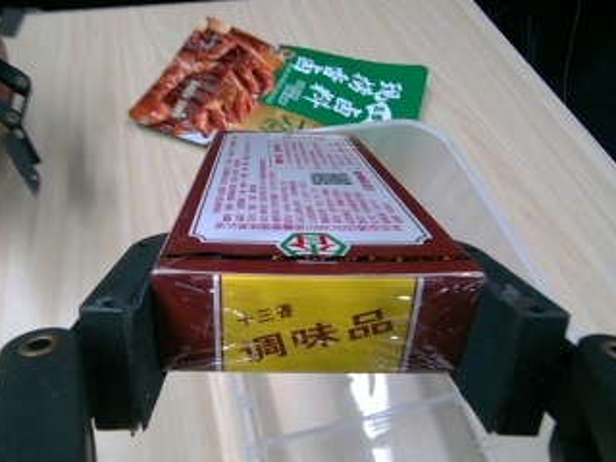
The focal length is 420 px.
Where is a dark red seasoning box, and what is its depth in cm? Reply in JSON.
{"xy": [314, 280], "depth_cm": 7.2}
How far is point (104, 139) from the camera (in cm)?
34.1
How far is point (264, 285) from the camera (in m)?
0.072
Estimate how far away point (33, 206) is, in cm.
30.2
